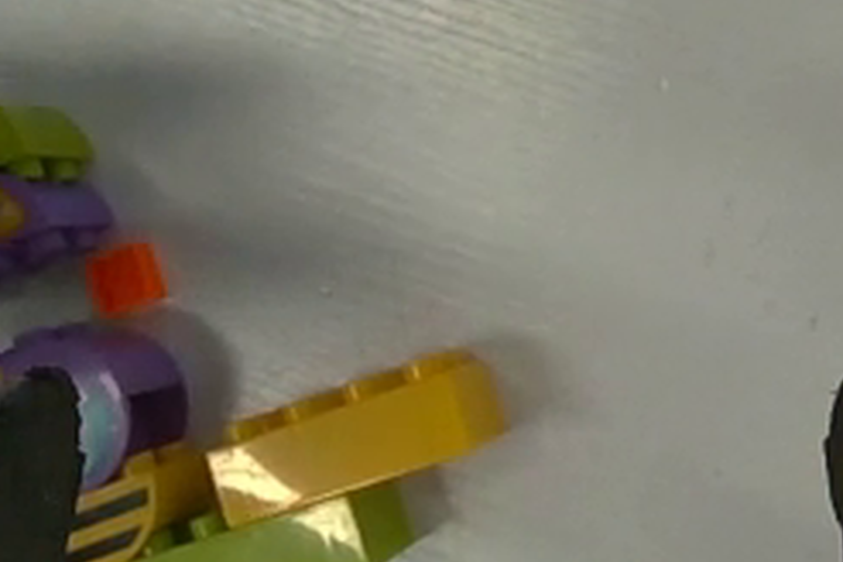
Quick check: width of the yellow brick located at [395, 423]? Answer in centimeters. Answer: approximately 2.3 cm
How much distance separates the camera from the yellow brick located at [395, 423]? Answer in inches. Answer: approximately 12.1 in
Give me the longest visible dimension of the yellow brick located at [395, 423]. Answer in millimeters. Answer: approximately 69 mm
